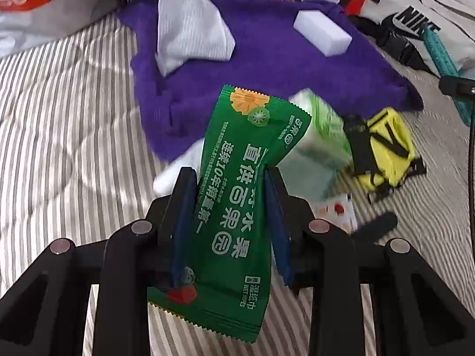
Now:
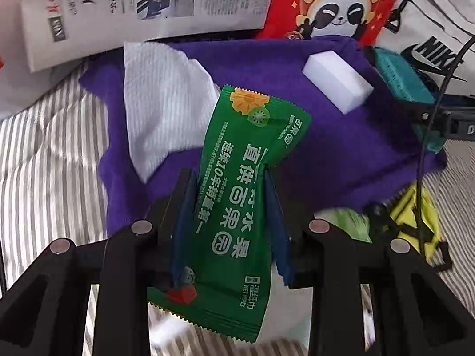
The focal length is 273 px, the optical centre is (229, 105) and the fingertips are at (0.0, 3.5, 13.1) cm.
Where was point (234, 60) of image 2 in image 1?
[238, 10]
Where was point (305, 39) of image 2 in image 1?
[296, 1]
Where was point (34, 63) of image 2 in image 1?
out of view
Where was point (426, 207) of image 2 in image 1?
[399, 126]
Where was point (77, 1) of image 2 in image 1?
out of view
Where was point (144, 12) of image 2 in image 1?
out of view
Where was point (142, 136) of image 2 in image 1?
[166, 43]
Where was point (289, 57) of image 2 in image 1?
[282, 13]
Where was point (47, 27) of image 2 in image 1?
out of view
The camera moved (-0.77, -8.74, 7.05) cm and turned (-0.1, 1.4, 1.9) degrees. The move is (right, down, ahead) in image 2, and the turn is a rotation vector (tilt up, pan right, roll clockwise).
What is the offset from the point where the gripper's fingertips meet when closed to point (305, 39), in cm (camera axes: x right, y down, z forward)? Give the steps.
Match in image 1: (296, 1)
Lens distortion: too large to triangulate
Depth ≈ 34.3 cm
Right of the camera ≈ 10.1 cm
Down from the camera ≈ -8.7 cm
From the fingertips = (right, down, depth) - fingertips = (10.1, -8.7, 34.3) - (0.0, 3.5, 13.1) = (10.1, -12.2, 21.2) cm
Is that point where the fingertips would close? no
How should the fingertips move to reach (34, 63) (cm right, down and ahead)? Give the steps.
Match in image 1: out of view, so can't triangulate
Depth ≈ 16.5 cm
Right of the camera ≈ -14.5 cm
Down from the camera ≈ -3.2 cm
From the fingertips = (right, down, depth) - fingertips = (-14.5, -3.2, 16.5) - (0.0, 3.5, 13.1) = (-14.5, -6.7, 3.4) cm
Is that point where the fingertips would close? no
